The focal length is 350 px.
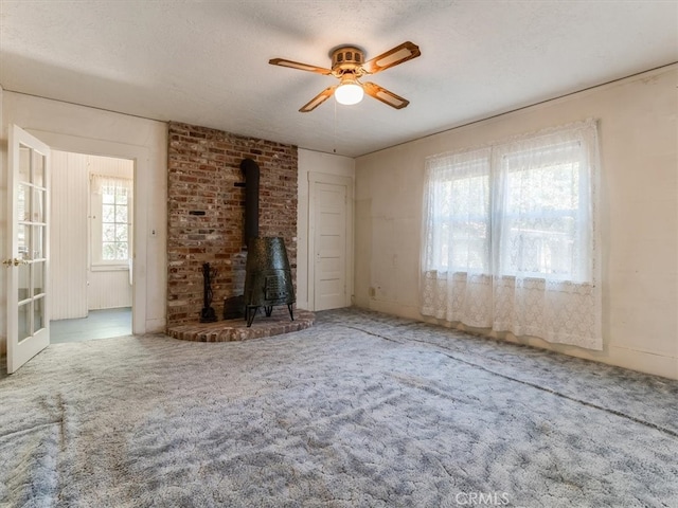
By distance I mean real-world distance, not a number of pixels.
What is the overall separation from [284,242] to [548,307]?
3.24 metres

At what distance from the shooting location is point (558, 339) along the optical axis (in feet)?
11.3

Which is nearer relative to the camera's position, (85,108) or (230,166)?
(85,108)

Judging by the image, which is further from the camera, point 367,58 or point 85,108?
point 85,108

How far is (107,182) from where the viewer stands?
19.0 ft

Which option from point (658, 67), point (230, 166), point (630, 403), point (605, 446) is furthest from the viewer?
point (230, 166)

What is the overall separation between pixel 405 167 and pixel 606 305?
118 inches

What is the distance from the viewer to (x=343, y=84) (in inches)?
101

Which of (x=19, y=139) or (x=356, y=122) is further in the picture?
(x=356, y=122)

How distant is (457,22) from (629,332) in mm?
2941

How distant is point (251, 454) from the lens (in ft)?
5.77

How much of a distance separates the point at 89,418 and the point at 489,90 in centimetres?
411

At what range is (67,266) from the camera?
5137mm

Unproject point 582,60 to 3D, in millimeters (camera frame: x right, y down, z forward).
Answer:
(1933, -1537, 2758)

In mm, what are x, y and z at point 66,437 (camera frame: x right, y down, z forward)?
(-1488, 1003, 1892)

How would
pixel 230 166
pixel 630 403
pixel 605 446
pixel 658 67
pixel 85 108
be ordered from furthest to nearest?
pixel 230 166, pixel 85 108, pixel 658 67, pixel 630 403, pixel 605 446

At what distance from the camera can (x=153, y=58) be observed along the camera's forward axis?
277 cm

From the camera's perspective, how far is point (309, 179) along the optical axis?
5473mm

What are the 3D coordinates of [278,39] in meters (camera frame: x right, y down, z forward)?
(-0.44, -1.54, 2.49)

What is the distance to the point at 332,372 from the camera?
292 cm

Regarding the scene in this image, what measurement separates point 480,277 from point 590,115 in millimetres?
1930

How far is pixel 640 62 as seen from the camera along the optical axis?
9.18 ft

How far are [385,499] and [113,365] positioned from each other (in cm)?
269
